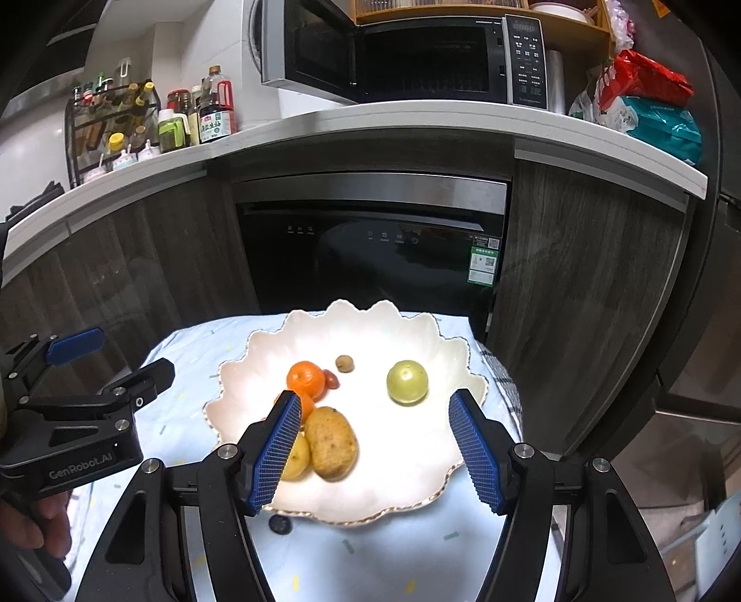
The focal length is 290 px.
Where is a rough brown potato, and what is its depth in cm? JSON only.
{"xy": [333, 444], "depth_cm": 24.3}
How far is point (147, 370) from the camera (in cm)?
11.6
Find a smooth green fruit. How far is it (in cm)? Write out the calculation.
Position in the image: (407, 383)
Edge pixels: (386, 383), (428, 380)
Size in pixels = sqrt((428 - 386)^2 + (383 - 380)^2) = 42 px
Actual size ≈ 4.5 cm
Distance from the camera = focal length * actual size / size in pixels = 290 * 4.5 / 42 = 31.1 cm
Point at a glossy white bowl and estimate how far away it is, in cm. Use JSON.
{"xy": [407, 458], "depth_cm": 25.6}
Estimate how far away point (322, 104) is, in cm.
59.8
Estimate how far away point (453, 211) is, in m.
0.411
